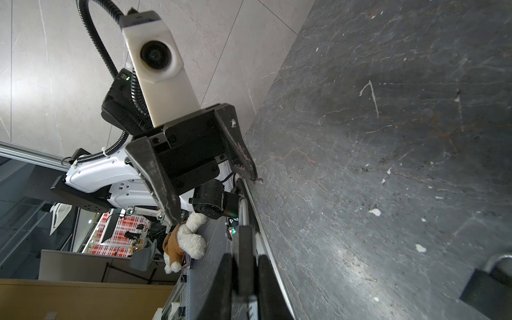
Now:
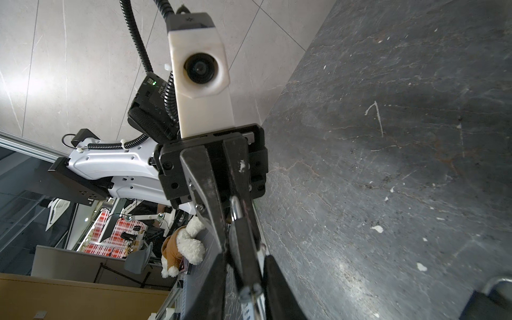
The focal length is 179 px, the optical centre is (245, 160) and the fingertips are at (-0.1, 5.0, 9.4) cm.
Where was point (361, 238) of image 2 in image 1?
[358, 222]
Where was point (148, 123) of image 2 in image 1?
[122, 115]
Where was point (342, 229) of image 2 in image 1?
[339, 215]
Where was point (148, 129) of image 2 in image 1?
[123, 121]
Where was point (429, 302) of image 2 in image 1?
[428, 283]
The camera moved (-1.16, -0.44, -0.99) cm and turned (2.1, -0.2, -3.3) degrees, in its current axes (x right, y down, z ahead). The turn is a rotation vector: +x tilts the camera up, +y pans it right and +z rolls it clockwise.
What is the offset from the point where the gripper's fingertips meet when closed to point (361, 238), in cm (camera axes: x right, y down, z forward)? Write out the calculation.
In image 1: (358, 222)
Lens distortion: small
Corrected for the turn = (358, 222) rotated by (-2.1, 0.2, 3.3) degrees = (356, 236)
Parallax in x = 356 - 361 = -5 px, too small to triangulate
Estimated depth ≈ 24.6 cm
Right of the camera ≈ 16.0 cm
Down from the camera ≈ 10.0 cm
From the fingertips = (right, down, depth) - fingertips = (16.0, 10.0, 24.6) - (-0.1, 5.0, 9.4) = (16.1, 5.0, 15.2) cm
Would closing now pinch that exact spot? no
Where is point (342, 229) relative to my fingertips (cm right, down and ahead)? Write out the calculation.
In image 1: (339, 215)
Lens distortion: small
Corrected for the turn = (339, 215) rotated by (-2.1, 0.2, 3.3) degrees = (337, 228)
Parallax in x = 337 - 342 = -5 px, too small to triangulate
Estimated depth ≈ 27.2 cm
Right of the camera ≈ 14.8 cm
Down from the camera ≈ 9.9 cm
From the fingertips = (right, down, depth) - fingertips = (14.8, 9.9, 27.2) - (-0.1, 5.0, 9.4) = (14.9, 4.9, 17.8) cm
Would closing now pinch that exact spot? no
